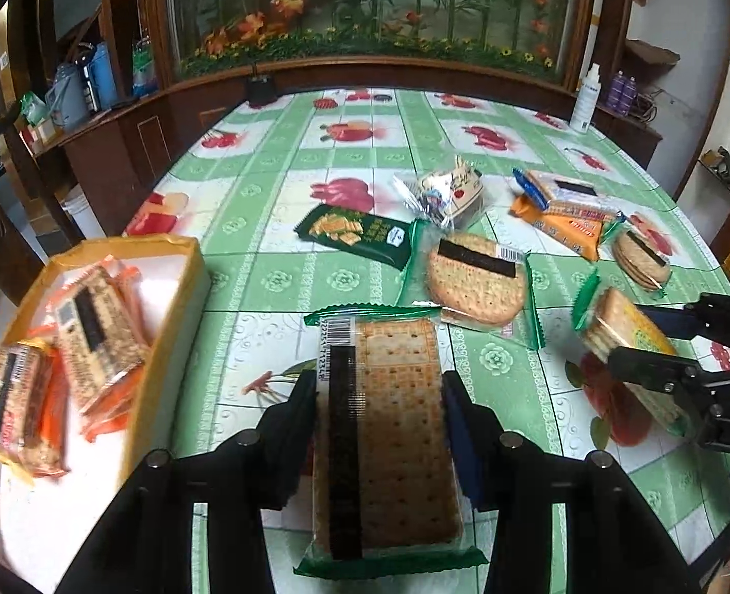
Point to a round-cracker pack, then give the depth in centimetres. x=477, y=279, 19.7 centimeters
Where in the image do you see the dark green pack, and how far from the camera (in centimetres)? x=356, y=235, 23.9 centimeters
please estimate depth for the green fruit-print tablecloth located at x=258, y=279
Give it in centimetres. about 22.3 centimeters
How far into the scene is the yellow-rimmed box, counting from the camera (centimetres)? about 17.0 centimeters
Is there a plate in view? no
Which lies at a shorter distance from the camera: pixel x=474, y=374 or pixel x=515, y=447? pixel x=515, y=447
